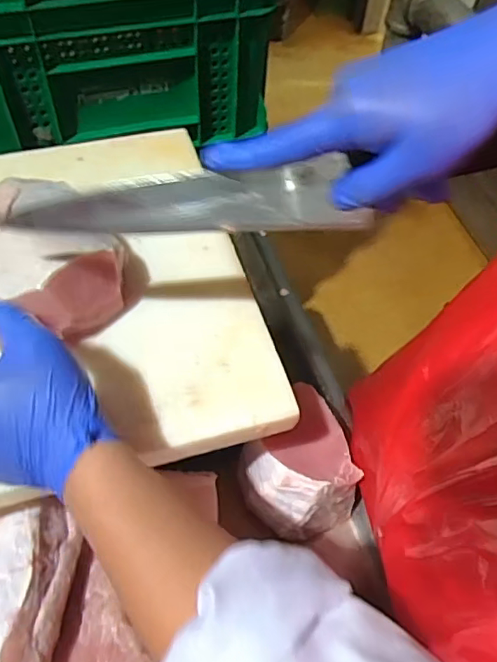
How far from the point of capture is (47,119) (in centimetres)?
90.2

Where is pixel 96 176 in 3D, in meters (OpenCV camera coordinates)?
(-0.156, -0.156, 0.577)

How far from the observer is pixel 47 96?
34.32 inches

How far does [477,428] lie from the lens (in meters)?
0.27

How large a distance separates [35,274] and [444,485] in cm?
30.6

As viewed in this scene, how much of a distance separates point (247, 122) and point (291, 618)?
3.120 ft

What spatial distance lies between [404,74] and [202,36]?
0.69 metres

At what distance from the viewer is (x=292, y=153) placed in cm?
31.4

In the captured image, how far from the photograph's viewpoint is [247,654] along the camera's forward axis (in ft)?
0.76

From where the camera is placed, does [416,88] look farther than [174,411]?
No

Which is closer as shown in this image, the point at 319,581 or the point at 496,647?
the point at 496,647

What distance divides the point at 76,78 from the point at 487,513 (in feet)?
2.84

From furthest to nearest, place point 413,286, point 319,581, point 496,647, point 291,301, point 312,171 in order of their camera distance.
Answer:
1. point 413,286
2. point 291,301
3. point 312,171
4. point 319,581
5. point 496,647

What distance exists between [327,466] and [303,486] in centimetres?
3.2

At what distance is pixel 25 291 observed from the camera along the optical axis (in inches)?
15.69

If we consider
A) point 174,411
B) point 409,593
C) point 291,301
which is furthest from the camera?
point 291,301

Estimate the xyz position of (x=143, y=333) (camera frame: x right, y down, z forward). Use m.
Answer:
(-0.085, 0.003, 0.446)

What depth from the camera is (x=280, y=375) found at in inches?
16.93

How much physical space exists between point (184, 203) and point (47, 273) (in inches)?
4.85

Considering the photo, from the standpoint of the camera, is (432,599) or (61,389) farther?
(61,389)

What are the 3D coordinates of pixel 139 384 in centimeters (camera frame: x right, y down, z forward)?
(-8.2, 4.1, 41.6)

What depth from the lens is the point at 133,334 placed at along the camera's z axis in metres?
0.45

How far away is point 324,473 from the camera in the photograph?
0.47 metres
